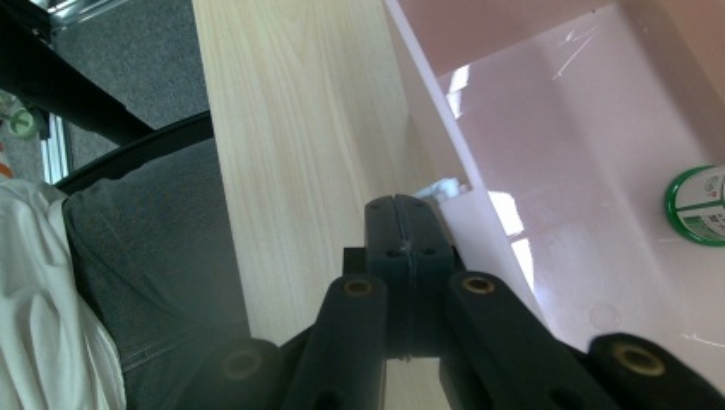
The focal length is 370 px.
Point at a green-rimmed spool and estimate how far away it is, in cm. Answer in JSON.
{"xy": [700, 205], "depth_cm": 16.9}
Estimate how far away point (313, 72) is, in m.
0.240
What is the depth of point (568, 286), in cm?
19.1
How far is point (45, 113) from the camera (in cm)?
107.2
